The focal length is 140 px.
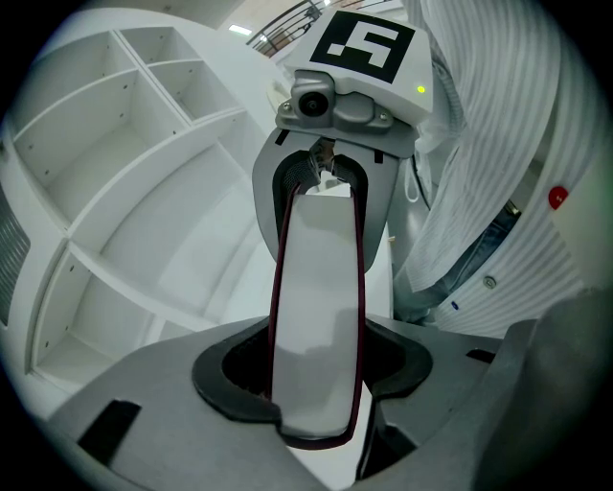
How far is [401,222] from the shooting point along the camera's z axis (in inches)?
64.37

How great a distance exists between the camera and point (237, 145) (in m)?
0.596

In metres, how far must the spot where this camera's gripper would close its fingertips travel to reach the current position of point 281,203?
0.092

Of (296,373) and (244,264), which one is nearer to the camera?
(296,373)

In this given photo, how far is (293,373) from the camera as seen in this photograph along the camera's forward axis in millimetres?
74

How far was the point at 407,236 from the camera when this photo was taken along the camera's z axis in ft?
4.975

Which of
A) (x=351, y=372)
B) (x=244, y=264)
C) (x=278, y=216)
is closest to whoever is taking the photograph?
(x=351, y=372)

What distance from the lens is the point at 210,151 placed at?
551 millimetres

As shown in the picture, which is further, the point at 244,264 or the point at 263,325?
the point at 244,264

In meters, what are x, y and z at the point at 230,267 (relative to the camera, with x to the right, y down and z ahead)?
(-0.347, 0.097, 0.597)

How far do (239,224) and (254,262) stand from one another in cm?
20.1

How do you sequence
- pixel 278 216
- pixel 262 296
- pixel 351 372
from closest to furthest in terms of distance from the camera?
pixel 351 372 < pixel 278 216 < pixel 262 296

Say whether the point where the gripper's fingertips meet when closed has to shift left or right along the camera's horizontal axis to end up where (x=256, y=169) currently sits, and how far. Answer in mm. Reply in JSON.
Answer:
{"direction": "left", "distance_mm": 49}

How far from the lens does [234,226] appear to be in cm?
64.5

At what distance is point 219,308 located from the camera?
0.521 meters

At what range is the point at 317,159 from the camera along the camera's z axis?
11.5 cm

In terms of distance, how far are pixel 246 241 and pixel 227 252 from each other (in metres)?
0.113

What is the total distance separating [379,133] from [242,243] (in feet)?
2.271

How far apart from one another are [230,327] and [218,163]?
79.1 centimetres

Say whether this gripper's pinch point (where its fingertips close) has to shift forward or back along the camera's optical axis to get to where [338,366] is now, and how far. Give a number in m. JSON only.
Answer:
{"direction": "back", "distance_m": 0.035}

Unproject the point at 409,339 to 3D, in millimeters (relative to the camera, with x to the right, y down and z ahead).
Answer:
(54, 51, 61)

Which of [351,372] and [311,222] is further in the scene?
[311,222]

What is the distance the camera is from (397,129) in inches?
3.01

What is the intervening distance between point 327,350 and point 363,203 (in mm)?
105

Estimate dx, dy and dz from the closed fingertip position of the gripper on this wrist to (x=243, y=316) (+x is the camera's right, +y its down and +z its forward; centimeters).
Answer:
(-25.7, 22.3, 38.8)

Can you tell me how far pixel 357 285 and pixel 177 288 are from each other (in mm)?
612

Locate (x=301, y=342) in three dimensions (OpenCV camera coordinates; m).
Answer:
(-0.005, 0.063, 0.083)
